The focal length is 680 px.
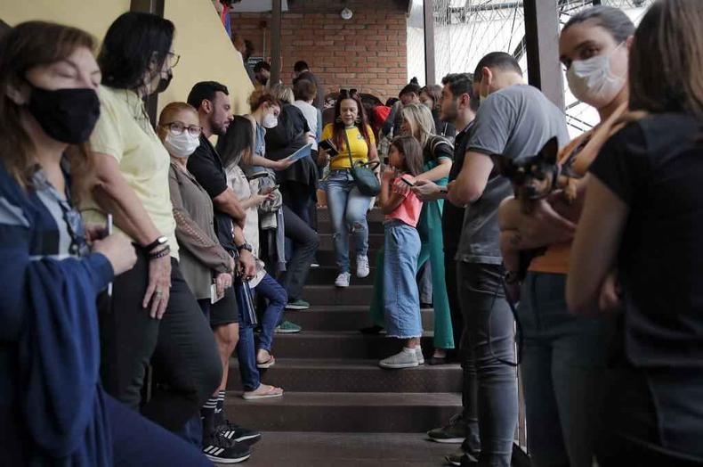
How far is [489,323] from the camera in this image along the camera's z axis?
2.39 metres

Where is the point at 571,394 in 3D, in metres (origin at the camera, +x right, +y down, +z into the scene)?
(0.47, 0.34, 1.44)

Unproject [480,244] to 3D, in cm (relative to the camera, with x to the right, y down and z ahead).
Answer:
(46, 4, 243)

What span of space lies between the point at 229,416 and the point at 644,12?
318cm

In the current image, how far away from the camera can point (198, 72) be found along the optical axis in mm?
4934

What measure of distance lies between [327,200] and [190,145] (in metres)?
2.49

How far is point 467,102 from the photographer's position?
3.29 m

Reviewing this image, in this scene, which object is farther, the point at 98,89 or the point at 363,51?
the point at 363,51

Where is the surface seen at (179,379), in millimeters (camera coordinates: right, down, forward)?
(-543, 459, 2141)

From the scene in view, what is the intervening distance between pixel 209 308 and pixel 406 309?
1403 mm

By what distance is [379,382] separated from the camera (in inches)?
161

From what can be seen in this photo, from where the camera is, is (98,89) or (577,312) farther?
(98,89)

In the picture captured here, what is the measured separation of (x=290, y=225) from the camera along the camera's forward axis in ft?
15.3

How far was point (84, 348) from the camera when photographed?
4.44ft

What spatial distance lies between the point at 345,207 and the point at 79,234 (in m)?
3.80

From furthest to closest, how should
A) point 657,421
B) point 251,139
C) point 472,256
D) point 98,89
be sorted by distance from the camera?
point 251,139 > point 472,256 > point 98,89 > point 657,421

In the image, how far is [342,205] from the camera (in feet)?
17.2

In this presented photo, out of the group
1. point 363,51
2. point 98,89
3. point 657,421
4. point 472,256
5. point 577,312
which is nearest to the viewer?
point 657,421

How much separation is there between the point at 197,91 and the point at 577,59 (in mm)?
2194

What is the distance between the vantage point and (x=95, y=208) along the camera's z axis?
1.96 m

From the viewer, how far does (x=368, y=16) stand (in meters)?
11.5

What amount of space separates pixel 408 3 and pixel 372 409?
903 centimetres

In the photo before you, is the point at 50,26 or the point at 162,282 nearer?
the point at 50,26
